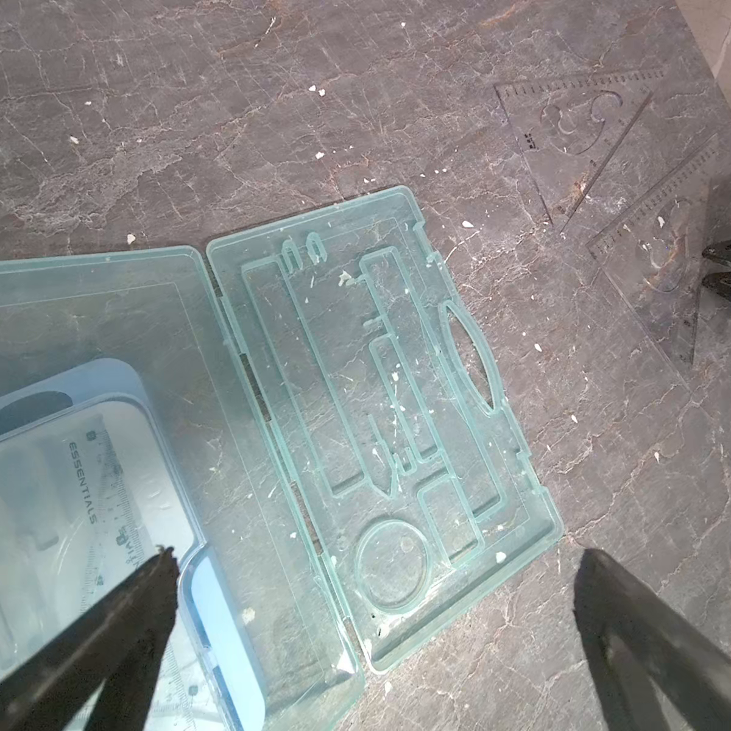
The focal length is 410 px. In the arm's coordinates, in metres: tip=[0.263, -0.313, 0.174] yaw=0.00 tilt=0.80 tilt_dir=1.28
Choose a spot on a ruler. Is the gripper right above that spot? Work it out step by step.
Ruler: at (571, 115)
Spot straight below the gripper: (302, 521)
Error right in the image ≈ 0.232 m
Error up in the image ≈ 0.327 m
Image right, in the arm's axes = (cos(yaw), sin(yaw)) = (cos(0.00), sin(0.00)) = (1.000, 0.000)
Image up, in the arm's axes = (-sin(yaw), cos(yaw)) = (0.000, 1.000)
Move = error right × image right + error up × image up = 0.232 × (1.000, 0.000) + 0.327 × (0.000, 1.000) = (0.232, 0.327) m
Target = tip + move = (0.263, -0.313) + (0.232, 0.327) = (0.495, 0.014) m
Length of the move = √(0.232² + 0.327²) = 0.401 m
Lined up (within 0.02 m)? 0.401 ≥ 0.02, so no
